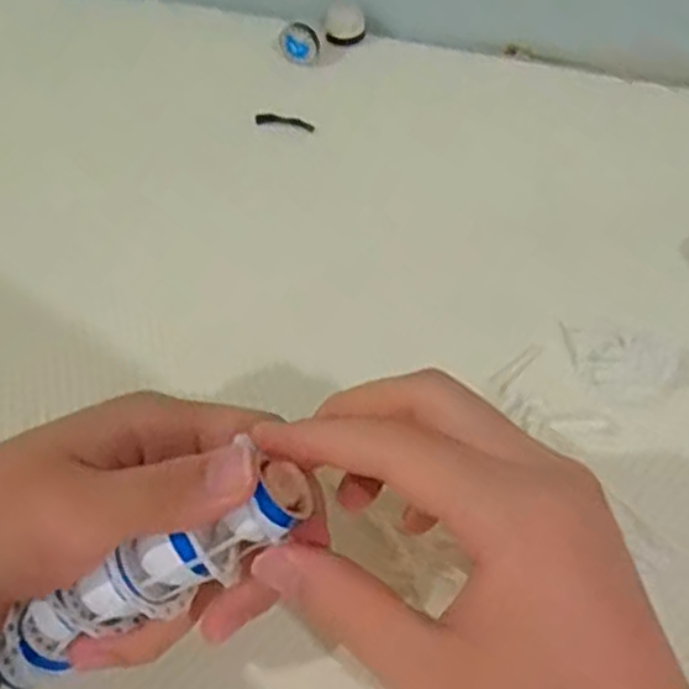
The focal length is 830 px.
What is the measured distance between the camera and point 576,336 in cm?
43.0

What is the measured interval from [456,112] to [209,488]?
39.0 cm

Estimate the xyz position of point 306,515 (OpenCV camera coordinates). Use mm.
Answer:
(-12, 54, 263)

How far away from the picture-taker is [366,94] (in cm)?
56.2

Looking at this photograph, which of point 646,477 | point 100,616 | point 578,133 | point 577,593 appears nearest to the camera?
point 577,593

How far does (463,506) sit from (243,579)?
0.084m

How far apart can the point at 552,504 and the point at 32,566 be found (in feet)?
0.510

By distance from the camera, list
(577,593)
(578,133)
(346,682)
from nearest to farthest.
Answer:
(577,593), (346,682), (578,133)

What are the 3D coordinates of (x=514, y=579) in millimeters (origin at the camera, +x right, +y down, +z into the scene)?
(43, 59, 210)

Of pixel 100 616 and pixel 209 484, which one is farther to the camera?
pixel 100 616

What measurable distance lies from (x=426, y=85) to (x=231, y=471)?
39.5 centimetres

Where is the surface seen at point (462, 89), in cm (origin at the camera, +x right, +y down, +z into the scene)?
(7.9, -17.1, 56.0)

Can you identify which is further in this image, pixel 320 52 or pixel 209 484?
pixel 320 52

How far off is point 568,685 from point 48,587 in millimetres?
158

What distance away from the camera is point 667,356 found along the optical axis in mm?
404

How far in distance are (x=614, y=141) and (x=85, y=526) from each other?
0.421 metres

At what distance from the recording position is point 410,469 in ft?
0.771

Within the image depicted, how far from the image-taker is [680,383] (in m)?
0.408

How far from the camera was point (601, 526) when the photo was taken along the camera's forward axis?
0.743 feet

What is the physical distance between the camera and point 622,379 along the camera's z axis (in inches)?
16.06

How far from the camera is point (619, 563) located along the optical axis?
8.80 inches

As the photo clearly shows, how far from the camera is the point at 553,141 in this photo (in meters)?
0.543
